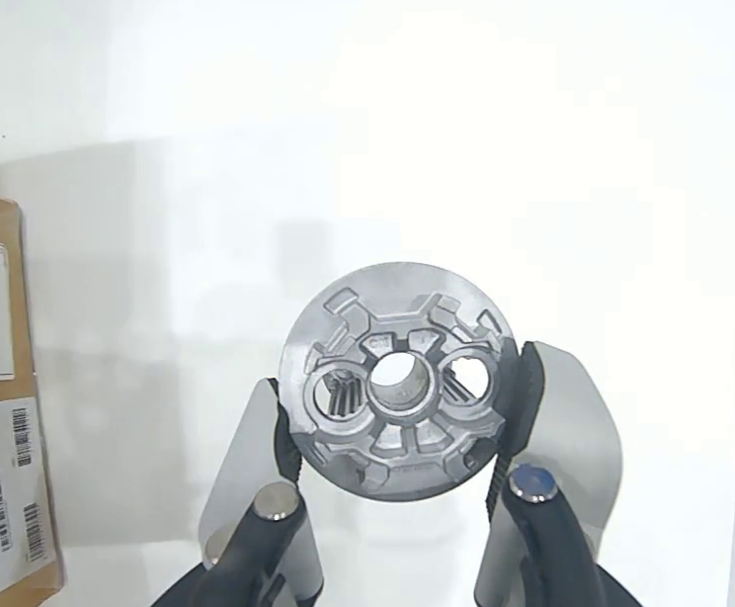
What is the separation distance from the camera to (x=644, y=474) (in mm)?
247

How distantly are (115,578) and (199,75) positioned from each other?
11.82 inches

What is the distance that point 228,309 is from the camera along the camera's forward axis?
28.2 cm

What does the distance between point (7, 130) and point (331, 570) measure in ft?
1.054

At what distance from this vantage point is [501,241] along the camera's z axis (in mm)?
264

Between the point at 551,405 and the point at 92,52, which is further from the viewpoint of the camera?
the point at 92,52

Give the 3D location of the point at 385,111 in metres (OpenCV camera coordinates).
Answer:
(0.008, -0.101, 0.274)

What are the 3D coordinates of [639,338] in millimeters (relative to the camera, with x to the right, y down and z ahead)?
(150, 22, 252)

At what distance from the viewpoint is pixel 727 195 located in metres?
0.248

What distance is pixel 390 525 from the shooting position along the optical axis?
266 mm

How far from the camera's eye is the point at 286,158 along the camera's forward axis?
280mm

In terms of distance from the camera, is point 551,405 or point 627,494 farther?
point 627,494

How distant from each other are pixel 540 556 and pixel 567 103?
257 millimetres

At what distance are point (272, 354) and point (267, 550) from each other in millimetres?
206

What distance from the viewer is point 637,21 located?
10.16 inches

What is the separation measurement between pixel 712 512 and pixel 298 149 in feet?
1.026

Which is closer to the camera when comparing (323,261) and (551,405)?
(551,405)

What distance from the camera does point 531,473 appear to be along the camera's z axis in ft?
0.243

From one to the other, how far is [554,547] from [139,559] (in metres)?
0.300

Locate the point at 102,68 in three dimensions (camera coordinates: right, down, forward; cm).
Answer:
(-15.1, -13.0, 29.4)

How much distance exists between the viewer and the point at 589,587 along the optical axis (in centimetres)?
6.1
